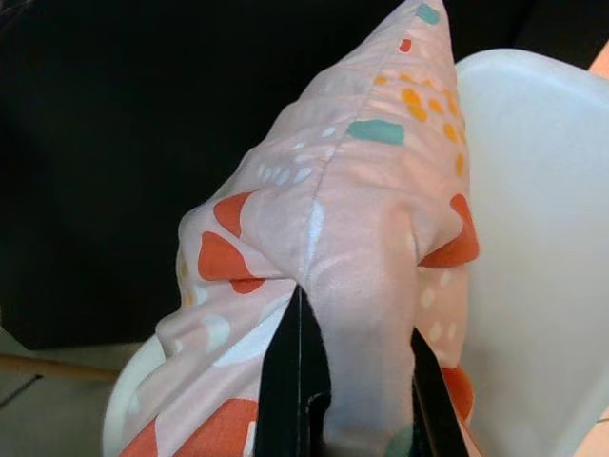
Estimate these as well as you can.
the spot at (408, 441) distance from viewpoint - 0.064 m
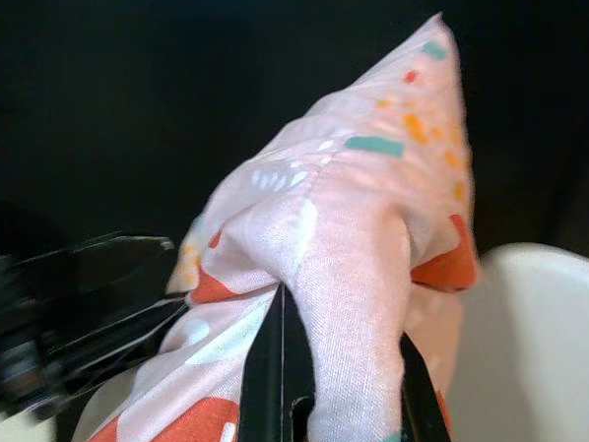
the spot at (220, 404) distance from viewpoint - 0.097 m
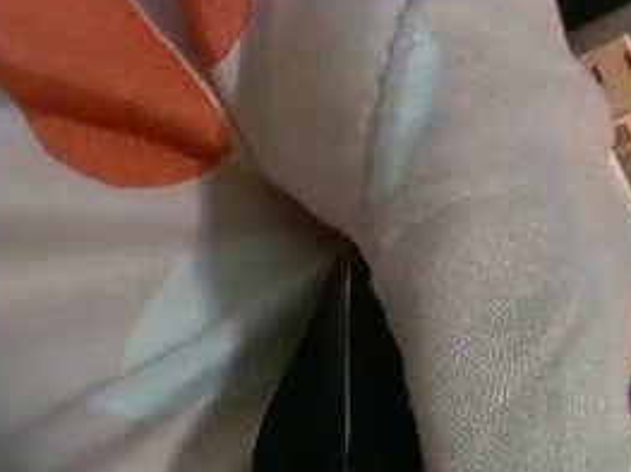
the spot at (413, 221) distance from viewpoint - 0.076 m
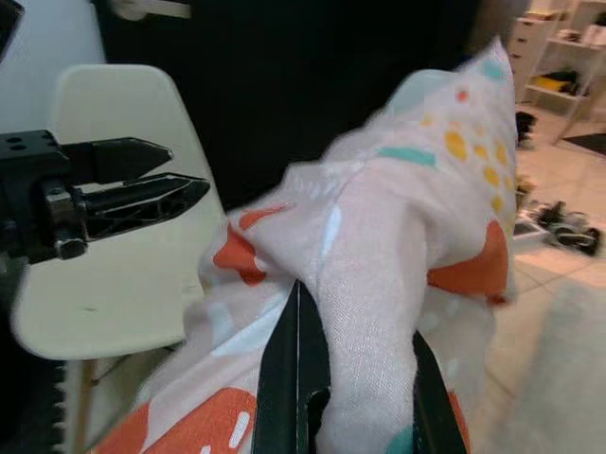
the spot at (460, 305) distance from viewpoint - 0.161 m
